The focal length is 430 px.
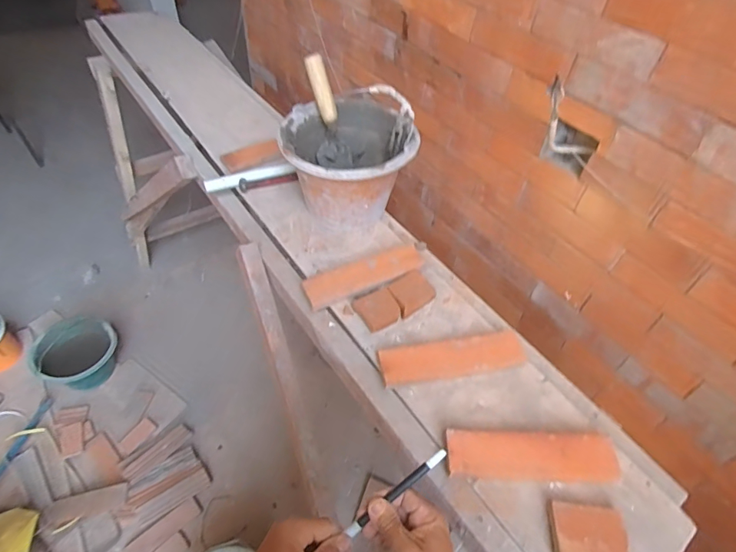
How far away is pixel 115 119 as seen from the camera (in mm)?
1436

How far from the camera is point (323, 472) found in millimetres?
1497

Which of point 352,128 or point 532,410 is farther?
point 352,128

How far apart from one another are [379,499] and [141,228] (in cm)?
173.8

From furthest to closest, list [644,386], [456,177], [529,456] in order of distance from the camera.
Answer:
[456,177], [644,386], [529,456]

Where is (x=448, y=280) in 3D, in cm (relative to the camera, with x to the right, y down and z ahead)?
(14.7, 0.8, 79.0)

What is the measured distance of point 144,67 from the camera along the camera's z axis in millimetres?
1221

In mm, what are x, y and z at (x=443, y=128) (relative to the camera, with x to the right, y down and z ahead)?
(181, -354, 1036)

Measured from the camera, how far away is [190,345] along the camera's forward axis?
192.8 centimetres

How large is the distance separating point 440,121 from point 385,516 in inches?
34.34

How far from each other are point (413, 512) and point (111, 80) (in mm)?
1561

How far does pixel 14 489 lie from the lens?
4.419 feet

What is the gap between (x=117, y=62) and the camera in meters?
1.351

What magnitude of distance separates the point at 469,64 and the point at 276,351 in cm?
69.7

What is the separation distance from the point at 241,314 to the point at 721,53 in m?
1.732

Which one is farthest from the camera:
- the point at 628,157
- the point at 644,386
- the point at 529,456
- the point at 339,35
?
the point at 339,35

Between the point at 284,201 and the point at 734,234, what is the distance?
0.761m

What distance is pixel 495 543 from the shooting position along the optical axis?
20.38 inches

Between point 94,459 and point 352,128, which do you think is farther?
point 94,459

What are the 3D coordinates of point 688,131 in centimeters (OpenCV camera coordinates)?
(46.6, -20.9, 62.9)

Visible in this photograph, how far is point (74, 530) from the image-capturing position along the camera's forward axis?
128.1cm

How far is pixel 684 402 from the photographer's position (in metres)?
0.807

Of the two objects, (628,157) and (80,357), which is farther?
(80,357)
